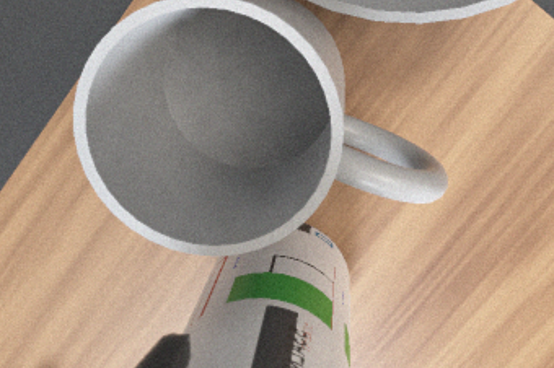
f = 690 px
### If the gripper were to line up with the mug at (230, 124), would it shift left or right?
left

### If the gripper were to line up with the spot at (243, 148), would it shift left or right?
left

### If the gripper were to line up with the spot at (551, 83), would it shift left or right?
right

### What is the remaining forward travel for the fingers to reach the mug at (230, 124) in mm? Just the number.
151

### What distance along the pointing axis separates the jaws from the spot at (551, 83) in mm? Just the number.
160

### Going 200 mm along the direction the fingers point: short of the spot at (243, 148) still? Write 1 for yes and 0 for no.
0

